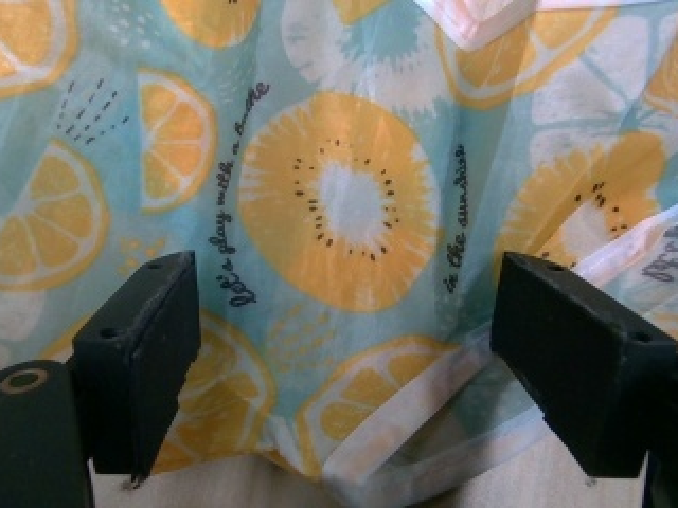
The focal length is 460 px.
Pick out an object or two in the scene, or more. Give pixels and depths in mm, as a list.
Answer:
- cloth [340, 200]: 94 mm

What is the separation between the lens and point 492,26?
9.9 cm

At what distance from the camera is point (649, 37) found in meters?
0.10

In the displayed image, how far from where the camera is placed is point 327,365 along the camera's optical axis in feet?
0.31

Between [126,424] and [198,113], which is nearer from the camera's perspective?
[126,424]

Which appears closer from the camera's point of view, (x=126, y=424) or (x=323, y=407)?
(x=126, y=424)

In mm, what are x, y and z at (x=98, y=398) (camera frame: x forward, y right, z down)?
(65, -35, 21)

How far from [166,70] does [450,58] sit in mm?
59

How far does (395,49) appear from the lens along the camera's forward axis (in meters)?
0.10

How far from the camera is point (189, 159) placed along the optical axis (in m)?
0.09

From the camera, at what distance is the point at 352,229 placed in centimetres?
9.4

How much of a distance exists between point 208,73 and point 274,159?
0.91 inches

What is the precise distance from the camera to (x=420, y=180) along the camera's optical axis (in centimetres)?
9.5

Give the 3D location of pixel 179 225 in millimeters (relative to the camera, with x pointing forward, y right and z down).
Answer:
(93, -33, -6)

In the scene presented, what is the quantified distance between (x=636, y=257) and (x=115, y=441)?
11.0cm

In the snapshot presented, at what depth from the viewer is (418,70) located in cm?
9.6
